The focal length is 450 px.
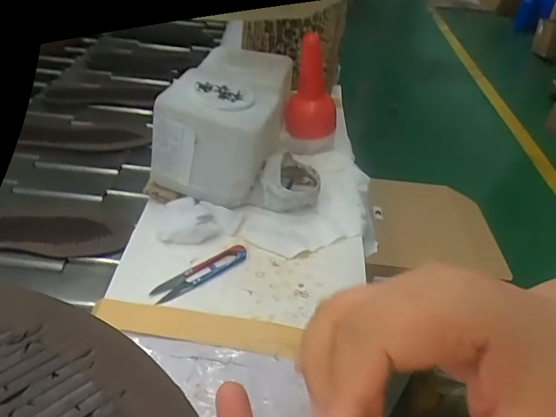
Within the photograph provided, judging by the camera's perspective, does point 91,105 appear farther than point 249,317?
Yes

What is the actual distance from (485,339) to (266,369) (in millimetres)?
249

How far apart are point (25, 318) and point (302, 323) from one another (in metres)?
0.260

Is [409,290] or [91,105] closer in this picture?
[409,290]

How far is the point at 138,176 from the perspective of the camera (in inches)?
24.36

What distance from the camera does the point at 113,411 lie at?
0.605ft

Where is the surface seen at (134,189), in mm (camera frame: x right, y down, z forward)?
(-195, -26, 605)

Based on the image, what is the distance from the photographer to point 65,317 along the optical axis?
0.688ft

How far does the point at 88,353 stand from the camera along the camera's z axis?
0.654 feet

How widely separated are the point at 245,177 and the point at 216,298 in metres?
0.136

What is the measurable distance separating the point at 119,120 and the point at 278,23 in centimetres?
29.4

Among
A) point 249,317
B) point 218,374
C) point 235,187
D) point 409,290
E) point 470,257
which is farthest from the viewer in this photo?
point 470,257

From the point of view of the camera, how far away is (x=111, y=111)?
73.8cm

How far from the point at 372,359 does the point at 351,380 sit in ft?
0.034

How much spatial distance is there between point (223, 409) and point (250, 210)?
1.082 ft

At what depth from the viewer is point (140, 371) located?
0.653 ft

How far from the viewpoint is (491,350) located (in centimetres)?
16.0

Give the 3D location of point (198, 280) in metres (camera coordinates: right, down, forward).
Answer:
(-0.077, 0.070, 0.434)

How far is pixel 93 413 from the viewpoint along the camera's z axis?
7.16 inches

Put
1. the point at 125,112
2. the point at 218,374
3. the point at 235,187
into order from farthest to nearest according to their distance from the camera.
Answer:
the point at 125,112 → the point at 235,187 → the point at 218,374

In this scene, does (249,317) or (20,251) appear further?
(20,251)

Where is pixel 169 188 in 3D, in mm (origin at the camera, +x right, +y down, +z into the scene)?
(-125, -23, 515)

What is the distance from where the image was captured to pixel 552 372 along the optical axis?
0.165 metres
